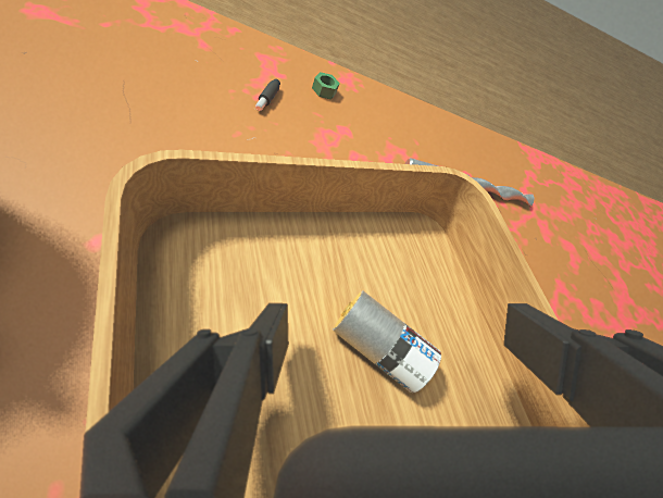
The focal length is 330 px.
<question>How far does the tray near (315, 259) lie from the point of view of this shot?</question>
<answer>Approx. 19.8cm</answer>
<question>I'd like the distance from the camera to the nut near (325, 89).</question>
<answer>Approx. 27.8cm</answer>
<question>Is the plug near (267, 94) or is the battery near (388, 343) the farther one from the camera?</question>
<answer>The plug</answer>
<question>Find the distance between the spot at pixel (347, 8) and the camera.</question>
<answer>Approx. 200.2cm</answer>
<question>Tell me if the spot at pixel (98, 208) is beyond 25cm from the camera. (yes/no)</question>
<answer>No</answer>
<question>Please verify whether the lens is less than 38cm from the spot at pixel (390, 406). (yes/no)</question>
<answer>Yes</answer>
